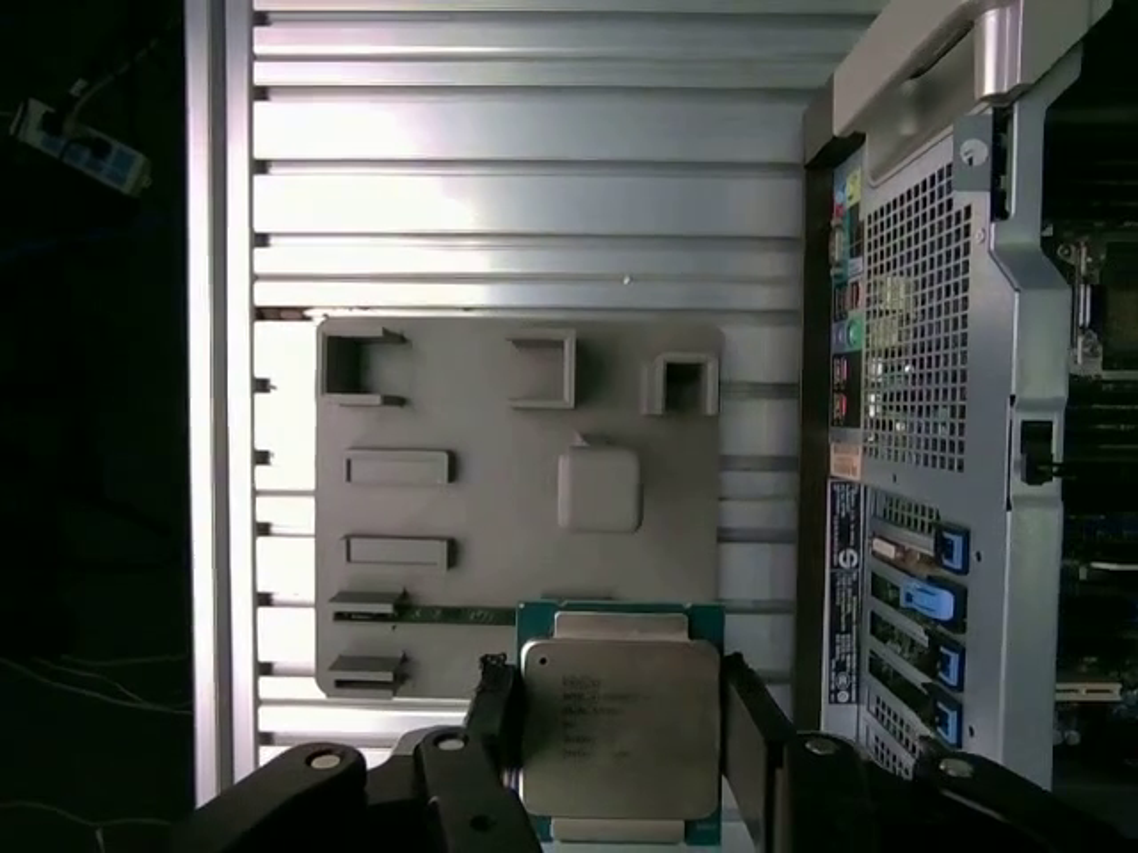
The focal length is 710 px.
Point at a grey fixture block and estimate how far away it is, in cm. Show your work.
Position in the image: (368, 466)
Endpoints: (345, 468), (450, 468)
Span in pixels = 450 - 345 = 105 px
Actual span ≈ 5.6 cm
Depth = focal length * actual span / span in pixels = 710 * 5.6 / 105 = 37.9 cm
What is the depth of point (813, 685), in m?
0.37
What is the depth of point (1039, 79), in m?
0.21
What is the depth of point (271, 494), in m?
0.39
